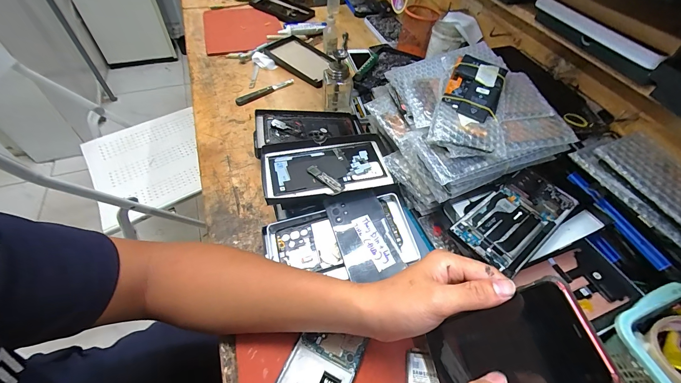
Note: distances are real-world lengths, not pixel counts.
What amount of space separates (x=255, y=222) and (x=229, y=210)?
0.045 meters

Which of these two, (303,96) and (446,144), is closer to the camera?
(446,144)

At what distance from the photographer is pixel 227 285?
0.987ft

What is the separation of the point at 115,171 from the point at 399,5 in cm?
88.1

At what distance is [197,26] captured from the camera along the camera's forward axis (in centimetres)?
77.2

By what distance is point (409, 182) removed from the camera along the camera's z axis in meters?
0.398

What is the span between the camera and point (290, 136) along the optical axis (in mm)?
504

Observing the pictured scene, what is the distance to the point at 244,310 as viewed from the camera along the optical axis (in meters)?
0.300

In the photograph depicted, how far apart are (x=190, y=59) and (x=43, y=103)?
0.917 metres

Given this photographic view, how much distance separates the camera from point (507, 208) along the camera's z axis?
1.148ft

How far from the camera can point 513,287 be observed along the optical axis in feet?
0.801

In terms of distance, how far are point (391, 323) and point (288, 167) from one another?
25.7 cm

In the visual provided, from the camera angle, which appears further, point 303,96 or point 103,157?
point 103,157

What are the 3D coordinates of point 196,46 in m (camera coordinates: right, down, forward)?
(-0.337, -0.340, 0.701)

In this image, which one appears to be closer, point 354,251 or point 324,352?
point 324,352

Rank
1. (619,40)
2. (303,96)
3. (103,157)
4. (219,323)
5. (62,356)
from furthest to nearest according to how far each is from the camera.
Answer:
(103,157) → (303,96) → (62,356) → (619,40) → (219,323)

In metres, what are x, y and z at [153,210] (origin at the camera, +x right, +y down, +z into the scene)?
(-0.442, 0.044, 0.705)

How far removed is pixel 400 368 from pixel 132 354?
42.6cm

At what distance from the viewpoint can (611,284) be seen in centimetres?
34.2

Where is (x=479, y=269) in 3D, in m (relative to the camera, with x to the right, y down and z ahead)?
(0.123, 0.069, 0.265)

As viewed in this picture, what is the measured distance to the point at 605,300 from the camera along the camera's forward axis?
0.334 metres

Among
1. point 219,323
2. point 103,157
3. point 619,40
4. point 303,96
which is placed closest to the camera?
point 219,323

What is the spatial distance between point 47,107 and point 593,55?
1.637 m
